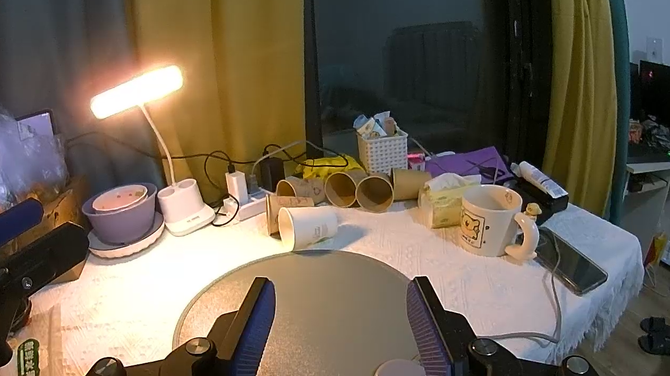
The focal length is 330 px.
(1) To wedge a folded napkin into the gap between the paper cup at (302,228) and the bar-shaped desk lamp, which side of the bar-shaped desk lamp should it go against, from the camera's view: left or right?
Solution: right
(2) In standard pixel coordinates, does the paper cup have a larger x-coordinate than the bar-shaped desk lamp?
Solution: yes
